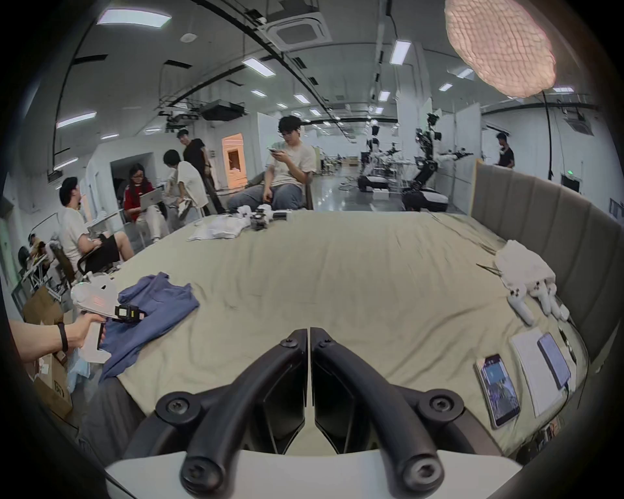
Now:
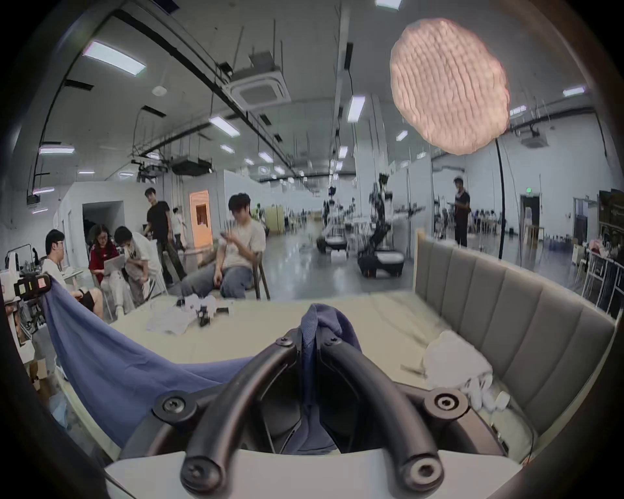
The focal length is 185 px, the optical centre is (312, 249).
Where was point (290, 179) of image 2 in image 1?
[325, 123]
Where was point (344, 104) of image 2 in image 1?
[386, 48]
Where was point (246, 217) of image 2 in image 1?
[296, 140]
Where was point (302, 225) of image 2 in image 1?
[337, 169]
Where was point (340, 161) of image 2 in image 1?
[380, 106]
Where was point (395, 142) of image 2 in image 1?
[438, 92]
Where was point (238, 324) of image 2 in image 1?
[297, 227]
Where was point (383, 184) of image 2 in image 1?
[431, 125]
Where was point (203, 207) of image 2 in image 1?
[235, 152]
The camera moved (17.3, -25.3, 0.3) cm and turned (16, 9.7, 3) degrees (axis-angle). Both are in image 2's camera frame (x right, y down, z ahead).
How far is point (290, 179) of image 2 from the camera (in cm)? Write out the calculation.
Match in image 1: (325, 123)
Lens distortion: too large to triangulate
Estimated depth ≈ 777.8 cm
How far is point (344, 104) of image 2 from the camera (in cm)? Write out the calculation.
Match in image 1: (386, 48)
Lens distortion: too large to triangulate
Estimated depth ≈ 516.0 cm
